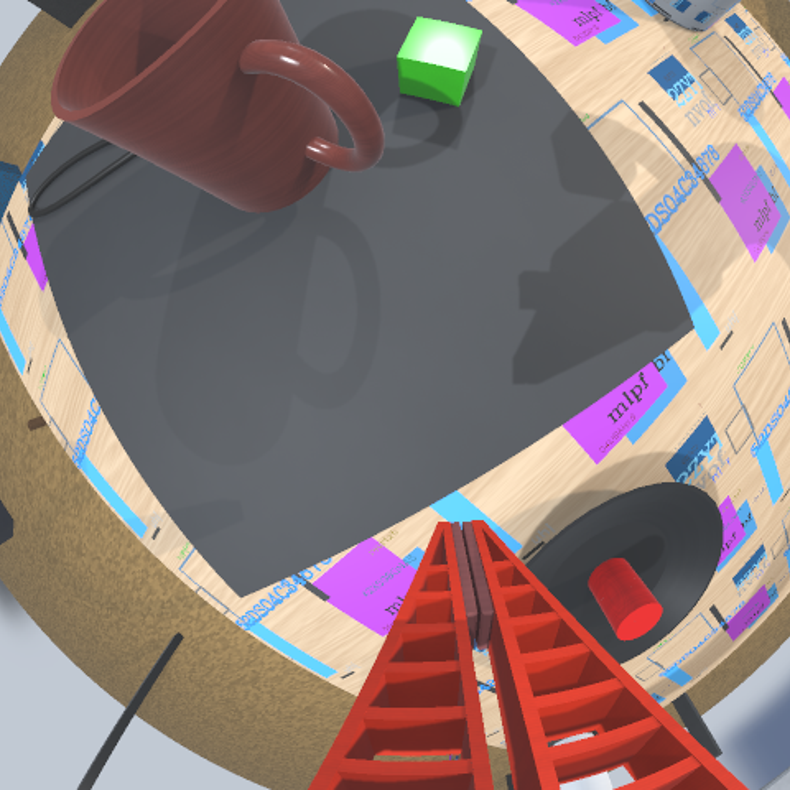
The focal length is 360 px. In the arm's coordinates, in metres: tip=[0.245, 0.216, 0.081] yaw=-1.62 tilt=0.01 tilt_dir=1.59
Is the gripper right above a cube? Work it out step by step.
Cube: pixel (438, 60)
Where the gripper would land: (442, 437)
Error right in the image ≈ 0.000 m
Error up in the image ≈ 0.174 m
Image right, in the arm's axes = (cos(yaw), sin(yaw)) = (cos(-1.62), sin(-1.62)) = (-0.049, -0.999)
Image up, in the arm's axes = (-sin(yaw), cos(yaw)) = (0.999, -0.049)
Move = error right * image right + error up * image up = 0.000 * (-0.049, -0.999) + 0.174 * (0.999, -0.049) = (0.174, -0.009) m
New position = tip + move = (0.245, 0.216) + (0.174, -0.009) = (0.419, 0.207) m
Length of the move = sqrt(0.174^2 + (-0.009)^2) = 0.174 m
Lined up (within 0.02 m)? 0.174 >= 0.02, so no
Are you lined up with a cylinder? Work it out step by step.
Cylinder: pixel (624, 599)
Where the gripper would land: (442, 437)
Error right in the image ≈ 0.099 m
Error up in the image ≈ -0.088 m
Image right, in the arm's axes = (cos(yaw), sin(yaw)) = (cos(-1.62), sin(-1.62)) = (-0.049, -0.999)
Image up, in the arm's axes = (-sin(yaw), cos(yaw)) = (0.999, -0.049)
Move = error right * image right + error up * image up = 0.099 * (-0.049, -0.999) + (-0.088) * (0.999, -0.049) = (-0.093, -0.095) m
New position = tip + move = (0.245, 0.216) + (-0.093, -0.095) = (0.152, 0.121) m
Length of the move = sqrt((-0.093)^2 + (-0.095)^2) = 0.133 m
Lined up (within 0.02 m)? 0.133 >= 0.02, so no
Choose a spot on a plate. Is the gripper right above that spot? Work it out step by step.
Plate: pixel (647, 540)
Where the gripper would land: (442, 437)
Error right in the image ≈ 0.133 m
Error up in the image ≈ -0.076 m
Image right, in the arm's axes = (cos(yaw), sin(yaw)) = (cos(-1.62), sin(-1.62)) = (-0.049, -0.999)
Image up, in the arm's axes = (-sin(yaw), cos(yaw)) = (0.999, -0.049)
Move = error right * image right + error up * image up = 0.133 * (-0.049, -0.999) + (-0.076) * (0.999, -0.049) = (-0.082, -0.129) m
New position = tip + move = (0.245, 0.216) + (-0.082, -0.129) = (0.163, 0.087) m
Length of the move = sqrt((-0.082)^2 + (-0.129)^2) = 0.153 m
Lined up (within 0.02 m)? 0.153 >= 0.02, so no
